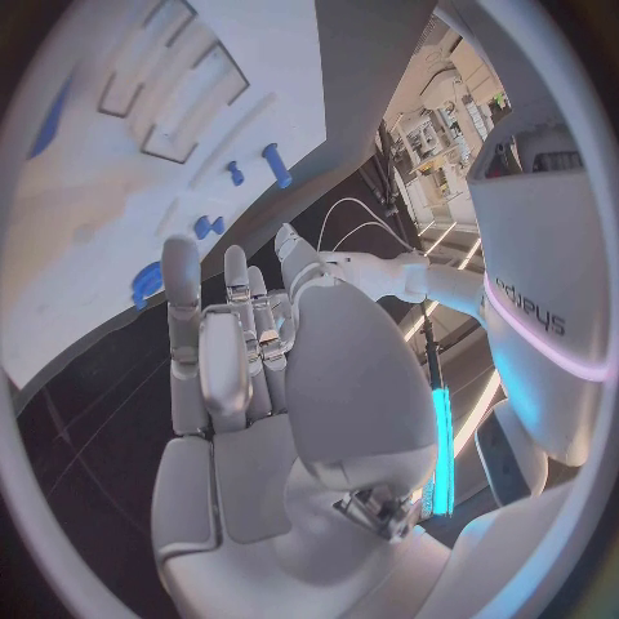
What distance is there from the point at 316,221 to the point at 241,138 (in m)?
0.606

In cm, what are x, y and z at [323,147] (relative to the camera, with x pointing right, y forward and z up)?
(3.6, 27.3, 24.4)

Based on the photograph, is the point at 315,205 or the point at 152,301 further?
the point at 315,205

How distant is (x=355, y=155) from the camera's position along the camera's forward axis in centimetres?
42.3

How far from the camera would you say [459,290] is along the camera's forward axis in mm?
337

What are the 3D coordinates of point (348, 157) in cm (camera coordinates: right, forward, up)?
(12.7, 41.2, 34.2)

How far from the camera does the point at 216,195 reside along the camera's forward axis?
19.0 cm

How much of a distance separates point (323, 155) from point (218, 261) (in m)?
0.366

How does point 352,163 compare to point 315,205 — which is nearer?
point 352,163

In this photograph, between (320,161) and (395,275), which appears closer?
(320,161)

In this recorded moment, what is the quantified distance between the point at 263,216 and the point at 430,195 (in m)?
3.451

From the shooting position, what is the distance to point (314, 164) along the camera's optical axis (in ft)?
1.053

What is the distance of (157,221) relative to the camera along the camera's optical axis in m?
0.141

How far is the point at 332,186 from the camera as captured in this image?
624mm

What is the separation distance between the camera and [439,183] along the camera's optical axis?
2195 mm

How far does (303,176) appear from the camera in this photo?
35.0cm

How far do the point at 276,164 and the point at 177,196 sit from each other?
0.116m
